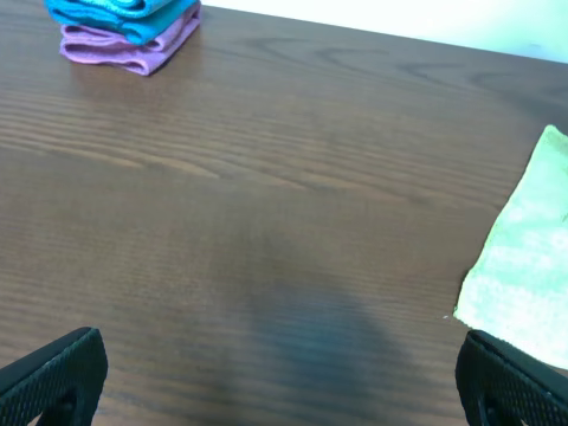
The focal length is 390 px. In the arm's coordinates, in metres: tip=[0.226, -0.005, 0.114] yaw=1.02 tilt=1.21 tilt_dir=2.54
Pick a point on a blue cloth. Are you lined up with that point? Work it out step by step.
Blue cloth: at (153, 25)
Going straight down, the gripper lands: below the picture
Error right in the picture: about -0.117 m
Error up in the picture: about 0.360 m
Picture right, in the arm's axes = (cos(yaw), sin(yaw)) = (cos(1.02), sin(1.02)) = (0.523, 0.852)
Picture up, in the arm's axes = (-sin(yaw), cos(yaw)) = (-0.852, 0.523)
Move = error right * picture right + error up * picture up = -0.117 * (0.523, 0.852) + 0.360 * (-0.852, 0.523) = (-0.368, 0.089) m
New position = tip + move = (0.226, -0.005) + (-0.368, 0.089) = (-0.142, 0.084) m
Length of the move = sqrt((-0.368)^2 + 0.089^2) = 0.379 m
Lined up (within 0.02 m)? 0.379 >= 0.02, so no
